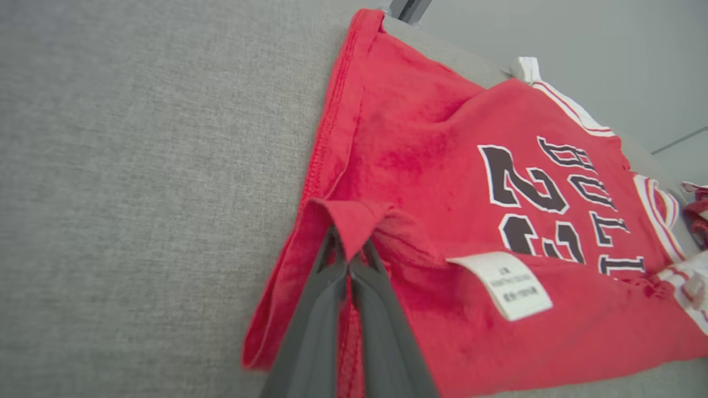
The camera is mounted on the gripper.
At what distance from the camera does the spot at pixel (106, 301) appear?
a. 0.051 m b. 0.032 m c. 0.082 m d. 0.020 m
c
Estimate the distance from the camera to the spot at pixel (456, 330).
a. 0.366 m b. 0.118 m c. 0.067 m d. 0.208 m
b
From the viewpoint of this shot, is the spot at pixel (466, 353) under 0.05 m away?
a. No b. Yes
a
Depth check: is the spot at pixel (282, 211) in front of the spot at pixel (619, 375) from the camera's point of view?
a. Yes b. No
a
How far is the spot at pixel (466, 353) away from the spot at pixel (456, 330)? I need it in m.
0.010 m
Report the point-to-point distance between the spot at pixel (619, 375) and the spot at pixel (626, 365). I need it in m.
0.009 m
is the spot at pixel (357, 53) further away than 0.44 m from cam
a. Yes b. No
b
